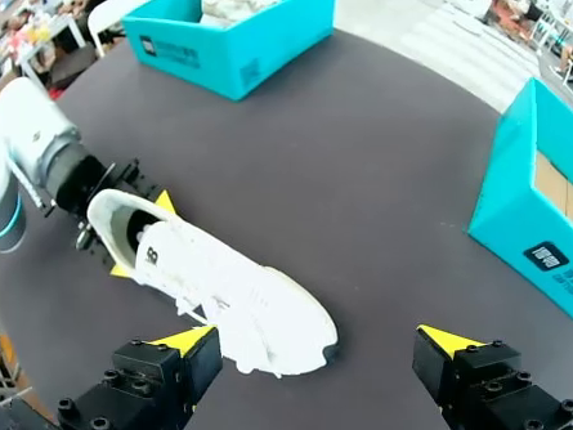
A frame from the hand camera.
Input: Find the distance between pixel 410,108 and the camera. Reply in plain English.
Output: The distance between the camera and pixel 410,108 comes out to 40.7 centimetres.
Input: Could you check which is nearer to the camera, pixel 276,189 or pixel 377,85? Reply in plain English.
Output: Measured from the camera, the closer of pixel 276,189 and pixel 377,85 is pixel 276,189.
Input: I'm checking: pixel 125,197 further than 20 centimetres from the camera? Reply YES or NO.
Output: YES
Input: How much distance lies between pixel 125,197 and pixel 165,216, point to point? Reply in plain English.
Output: Between pixel 125,197 and pixel 165,216, the distance is 5.3 centimetres.
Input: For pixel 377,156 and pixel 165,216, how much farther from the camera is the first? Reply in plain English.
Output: The difference in camera distance, pixel 377,156 minus pixel 165,216, is 11.8 centimetres.
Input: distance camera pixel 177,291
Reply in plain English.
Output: The estimated depth of pixel 177,291 from the camera is 22.5 centimetres.
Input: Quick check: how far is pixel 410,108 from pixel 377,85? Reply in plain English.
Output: The straight-line distance between pixel 410,108 and pixel 377,85 is 7.4 centimetres.
